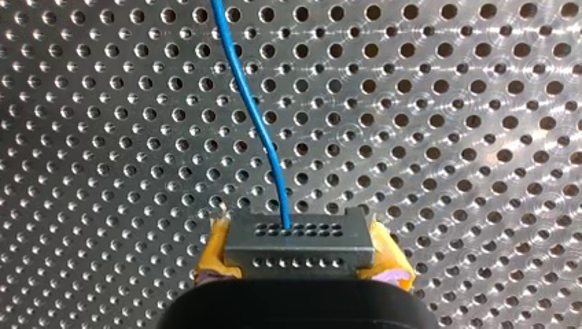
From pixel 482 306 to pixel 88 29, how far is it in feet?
1.026

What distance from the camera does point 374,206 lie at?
268mm

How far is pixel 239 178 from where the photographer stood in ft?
0.913

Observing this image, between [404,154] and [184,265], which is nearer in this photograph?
[404,154]

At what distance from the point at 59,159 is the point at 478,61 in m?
0.280

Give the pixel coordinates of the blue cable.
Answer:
[254,117]

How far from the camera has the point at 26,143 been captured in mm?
295

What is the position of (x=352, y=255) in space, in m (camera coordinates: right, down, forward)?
(0.016, 0.022, 0.113)

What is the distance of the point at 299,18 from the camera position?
0.785ft

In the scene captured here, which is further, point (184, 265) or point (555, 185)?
point (184, 265)

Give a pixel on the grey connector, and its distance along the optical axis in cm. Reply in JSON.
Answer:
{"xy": [298, 239], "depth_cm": 11.7}

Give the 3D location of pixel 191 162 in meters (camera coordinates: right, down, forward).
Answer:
(-0.068, -0.009, 0.278)

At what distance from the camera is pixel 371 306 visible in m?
0.078

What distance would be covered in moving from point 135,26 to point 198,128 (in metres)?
0.071

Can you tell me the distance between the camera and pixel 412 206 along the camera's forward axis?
0.264 metres

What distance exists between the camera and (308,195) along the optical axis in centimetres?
27.3

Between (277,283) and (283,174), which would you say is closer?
(277,283)

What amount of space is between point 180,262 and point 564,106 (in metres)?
0.269

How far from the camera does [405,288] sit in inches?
4.62
